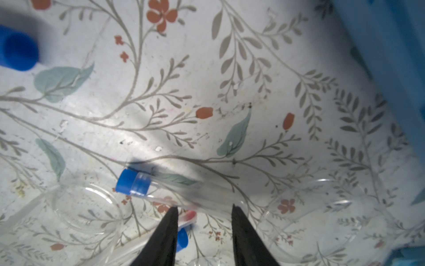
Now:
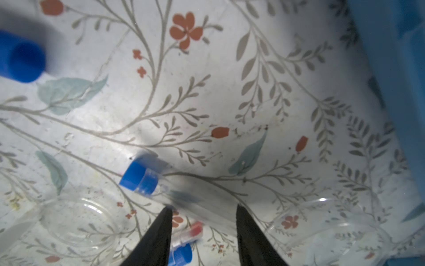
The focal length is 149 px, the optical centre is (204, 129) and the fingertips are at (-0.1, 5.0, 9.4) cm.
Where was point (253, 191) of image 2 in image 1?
[244, 174]
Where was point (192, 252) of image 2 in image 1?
[189, 239]
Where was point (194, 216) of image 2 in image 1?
[188, 202]
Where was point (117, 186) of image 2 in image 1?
[111, 171]
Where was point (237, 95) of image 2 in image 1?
[217, 74]
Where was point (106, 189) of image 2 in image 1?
[101, 175]
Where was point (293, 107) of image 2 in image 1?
[275, 83]
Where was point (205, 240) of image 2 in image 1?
[201, 226]
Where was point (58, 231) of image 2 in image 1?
[62, 217]
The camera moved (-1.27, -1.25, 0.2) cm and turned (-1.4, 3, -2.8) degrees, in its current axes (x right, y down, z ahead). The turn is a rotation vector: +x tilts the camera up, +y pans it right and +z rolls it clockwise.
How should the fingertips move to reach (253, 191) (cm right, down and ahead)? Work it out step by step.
Match in image 1: (244, 174)
Lens distortion: small
Without the rotation = (244, 174) rotated by (1.4, -3, 2.8) degrees = (233, 171)
Parallax in x = 233 - 253 = -20 px
Pixels from centre = 233 - 204 = 29 px
Depth = (focal length · move right - pixels from centre · move ahead) / parallax = (149 · (-1.27) - 29 · 0.2) / (-20) = (-189.23 - 5.8) / (-20) = -195.03 / (-20) = 9.8 cm
Right of the camera ≈ 3.2 cm
Down from the camera ≈ 3.8 cm
From the fingertips = (right, down, depth) - fingertips = (3.2, 3.8, 9.8) - (-0.1, 5.0, 9.4) = (3.3, -1.2, 0.4) cm
Would closing now pinch that exact spot? maybe
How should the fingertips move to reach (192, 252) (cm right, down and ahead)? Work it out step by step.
Match in image 1: (189, 239)
Lens distortion: small
Without the rotation = (189, 239) rotated by (1.4, -3, 2.8) degrees = (176, 233)
Parallax in y = 233 - 252 = -19 px
Pixels from centre = 233 - 129 = 104 px
Depth = (focal length · move down - pixels from centre · move ahead) / parallax = (149 · (-1.25) - 104 · 0.2) / (-19) = (-186.25 - 20.8) / (-19) = -207.05 / (-19) = 10.9 cm
Right of the camera ≈ -0.9 cm
Down from the camera ≈ 8.4 cm
From the fingertips = (right, down, depth) - fingertips = (-0.9, 8.4, 10.9) - (-0.1, 5.0, 9.4) = (-0.8, 3.4, 1.5) cm
Would closing now pinch that exact spot? no
